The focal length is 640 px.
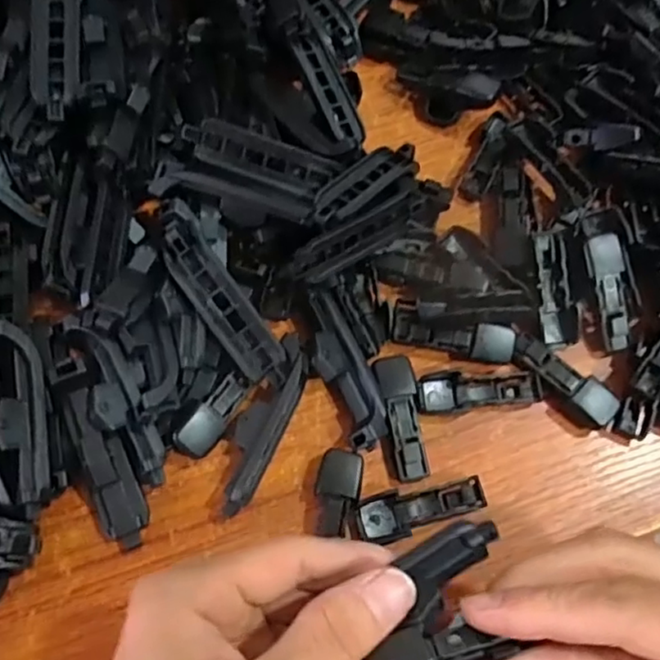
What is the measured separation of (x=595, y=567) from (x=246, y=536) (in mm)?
131

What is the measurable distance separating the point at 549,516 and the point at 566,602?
94mm

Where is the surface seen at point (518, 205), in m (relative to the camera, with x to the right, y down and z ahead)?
(0.087, -0.057, 0.297)

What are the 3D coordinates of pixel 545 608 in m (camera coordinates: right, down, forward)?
(0.058, 0.075, 0.173)

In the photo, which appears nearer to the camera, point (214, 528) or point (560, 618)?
point (560, 618)

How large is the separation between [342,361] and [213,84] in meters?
0.153

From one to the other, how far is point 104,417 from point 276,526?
8.0cm

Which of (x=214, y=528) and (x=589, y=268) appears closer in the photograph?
(x=214, y=528)

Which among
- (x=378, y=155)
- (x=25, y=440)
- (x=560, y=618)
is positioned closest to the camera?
(x=560, y=618)

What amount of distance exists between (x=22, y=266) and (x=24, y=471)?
8.4 centimetres

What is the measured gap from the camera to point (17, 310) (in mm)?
268

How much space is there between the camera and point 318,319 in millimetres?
271

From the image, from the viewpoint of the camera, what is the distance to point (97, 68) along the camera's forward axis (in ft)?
0.876

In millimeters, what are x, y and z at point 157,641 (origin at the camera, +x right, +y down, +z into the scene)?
(-44, 80, 166)

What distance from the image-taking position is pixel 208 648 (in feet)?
0.556

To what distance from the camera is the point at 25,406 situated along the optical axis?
24.7cm

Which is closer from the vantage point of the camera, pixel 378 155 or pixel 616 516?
pixel 616 516

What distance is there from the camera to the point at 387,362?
0.271 meters

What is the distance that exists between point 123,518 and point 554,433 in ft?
0.588

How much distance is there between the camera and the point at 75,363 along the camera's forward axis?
0.253 meters

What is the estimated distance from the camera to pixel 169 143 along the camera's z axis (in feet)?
0.975

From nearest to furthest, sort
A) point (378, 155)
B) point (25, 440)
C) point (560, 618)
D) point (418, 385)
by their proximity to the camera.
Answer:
1. point (560, 618)
2. point (25, 440)
3. point (418, 385)
4. point (378, 155)

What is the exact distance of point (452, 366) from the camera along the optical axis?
28.2 centimetres
